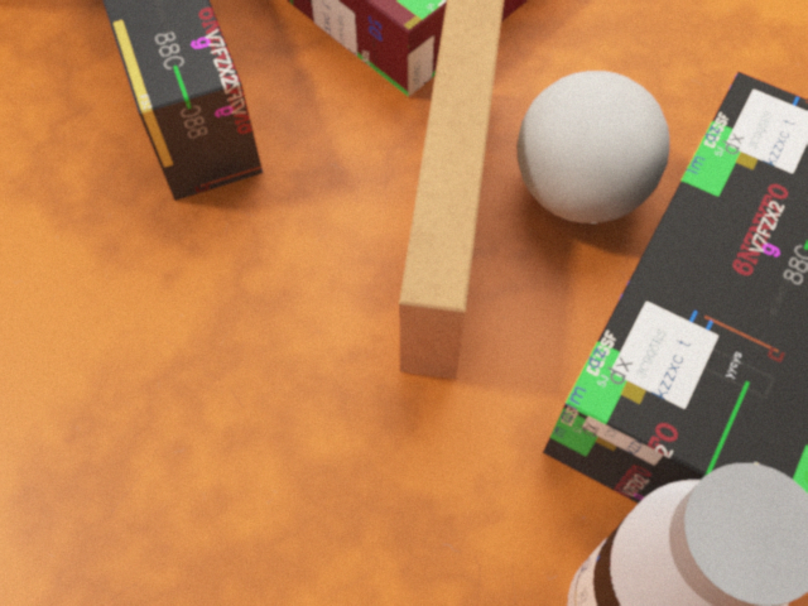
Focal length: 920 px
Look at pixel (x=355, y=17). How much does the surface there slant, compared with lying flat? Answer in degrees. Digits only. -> 90
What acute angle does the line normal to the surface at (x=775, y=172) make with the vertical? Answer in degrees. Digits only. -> 0
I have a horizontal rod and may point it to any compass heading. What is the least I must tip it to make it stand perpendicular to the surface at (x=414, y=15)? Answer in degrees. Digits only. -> 89
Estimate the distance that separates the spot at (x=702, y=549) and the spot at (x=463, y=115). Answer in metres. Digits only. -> 0.176
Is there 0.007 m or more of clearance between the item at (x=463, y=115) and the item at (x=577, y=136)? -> Yes
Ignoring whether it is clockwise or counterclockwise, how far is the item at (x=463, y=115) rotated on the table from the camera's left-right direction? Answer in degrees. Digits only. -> 82
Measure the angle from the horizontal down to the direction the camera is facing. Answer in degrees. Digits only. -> 64
